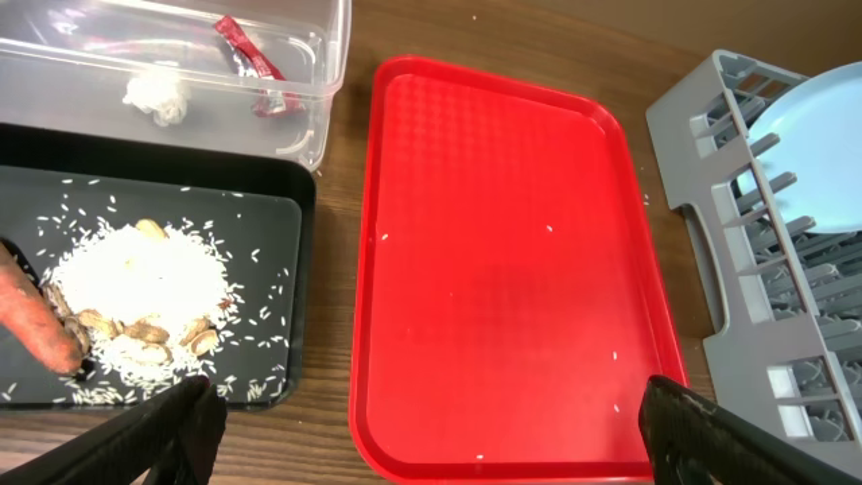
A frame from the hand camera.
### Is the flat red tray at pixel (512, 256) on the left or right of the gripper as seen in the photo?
right

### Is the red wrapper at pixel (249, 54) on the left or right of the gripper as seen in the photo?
left

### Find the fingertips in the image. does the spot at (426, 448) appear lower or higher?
lower

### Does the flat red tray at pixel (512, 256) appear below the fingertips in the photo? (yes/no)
no

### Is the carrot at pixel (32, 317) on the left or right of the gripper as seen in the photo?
left

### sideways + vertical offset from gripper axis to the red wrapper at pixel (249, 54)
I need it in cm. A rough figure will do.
left by 16, then up by 5

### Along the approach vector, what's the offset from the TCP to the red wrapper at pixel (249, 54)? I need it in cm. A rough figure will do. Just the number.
36

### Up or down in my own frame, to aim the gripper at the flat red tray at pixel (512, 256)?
down

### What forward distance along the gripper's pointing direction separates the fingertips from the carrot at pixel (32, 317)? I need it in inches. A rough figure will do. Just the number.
6

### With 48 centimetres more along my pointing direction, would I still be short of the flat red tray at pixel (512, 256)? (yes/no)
no

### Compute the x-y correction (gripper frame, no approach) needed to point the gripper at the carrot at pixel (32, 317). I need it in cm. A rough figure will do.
left by 24, then down by 8

